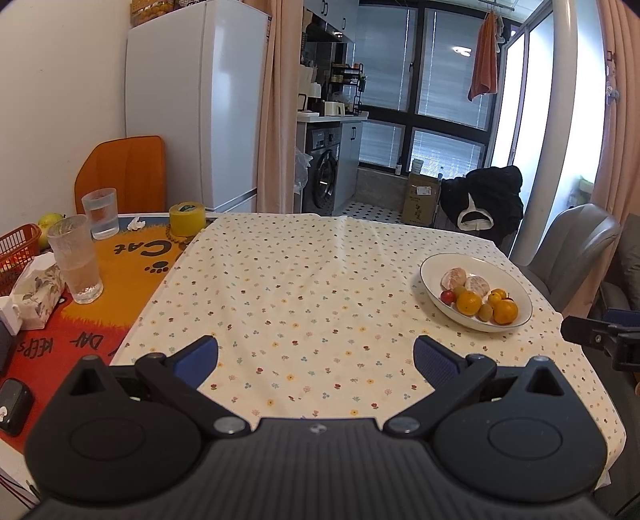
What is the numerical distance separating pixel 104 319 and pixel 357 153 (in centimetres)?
269.8

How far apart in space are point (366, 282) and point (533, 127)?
1698mm

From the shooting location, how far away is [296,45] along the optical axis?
43.48 inches

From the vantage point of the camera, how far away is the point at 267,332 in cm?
36.2

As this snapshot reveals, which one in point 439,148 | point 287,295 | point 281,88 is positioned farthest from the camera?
point 439,148

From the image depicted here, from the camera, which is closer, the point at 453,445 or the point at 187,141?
the point at 453,445

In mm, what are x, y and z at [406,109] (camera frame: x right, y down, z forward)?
(864, -1547, 2516)

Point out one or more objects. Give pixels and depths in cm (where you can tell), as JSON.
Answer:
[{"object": "floral tablecloth", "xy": [303, 288], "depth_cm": 45.0}, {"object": "balcony door", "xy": [535, 131]}]

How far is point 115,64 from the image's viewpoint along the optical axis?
83.5cm

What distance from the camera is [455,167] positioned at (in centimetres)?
260.7

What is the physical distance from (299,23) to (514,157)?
5.251 ft

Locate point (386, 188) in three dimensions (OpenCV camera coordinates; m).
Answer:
(0.681, -0.794, 2.849)

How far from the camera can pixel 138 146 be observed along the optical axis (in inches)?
37.85

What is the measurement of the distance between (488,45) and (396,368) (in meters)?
2.32

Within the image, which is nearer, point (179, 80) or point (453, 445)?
point (453, 445)

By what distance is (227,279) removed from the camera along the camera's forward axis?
1.429 ft

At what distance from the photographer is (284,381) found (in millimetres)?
304

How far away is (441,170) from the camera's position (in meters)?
2.68
